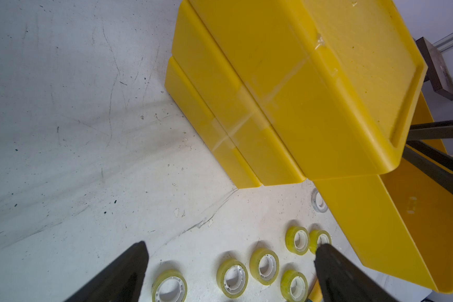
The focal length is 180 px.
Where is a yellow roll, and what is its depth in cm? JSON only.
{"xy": [264, 276], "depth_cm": 28.8}
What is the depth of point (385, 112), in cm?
13.8
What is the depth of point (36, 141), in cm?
20.8
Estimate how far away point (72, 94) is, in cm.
23.3
